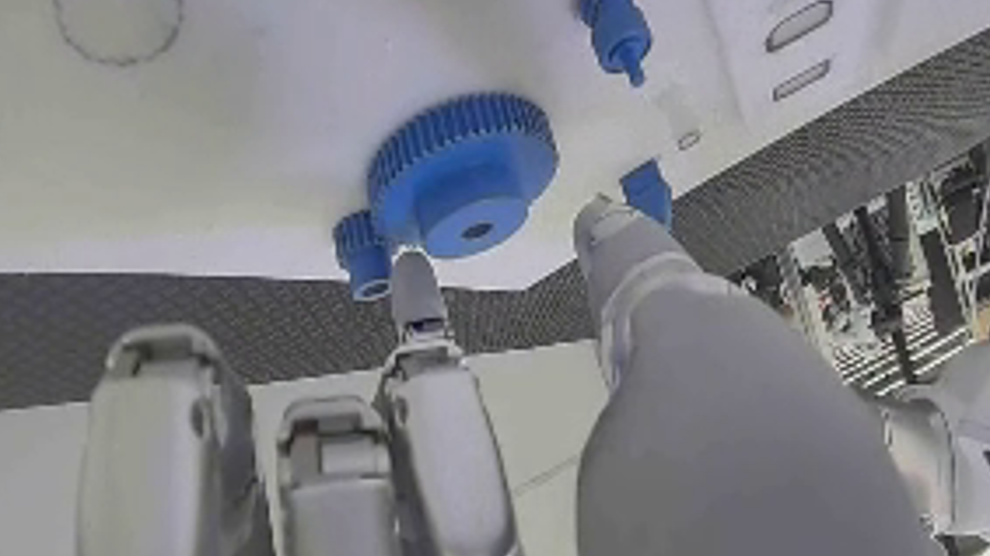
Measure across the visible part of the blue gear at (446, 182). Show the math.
Actual size ~ 5.6 cm
Endpoints: (371, 207), (553, 147)
Apparent size = sqrt((553 - 371)**2 + (207 - 147)**2) = 192 px
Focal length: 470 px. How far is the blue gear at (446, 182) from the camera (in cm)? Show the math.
Distance from the camera = focal length * actual size / apparent size = 470 * 5.6 / 192 = 13.7 cm
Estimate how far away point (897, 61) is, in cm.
17.5
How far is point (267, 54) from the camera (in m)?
0.079
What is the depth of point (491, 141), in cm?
12.6
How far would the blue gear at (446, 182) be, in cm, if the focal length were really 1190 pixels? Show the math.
Distance from the camera = focal length * actual size / apparent size = 1190 * 5.6 / 192 = 34.7 cm
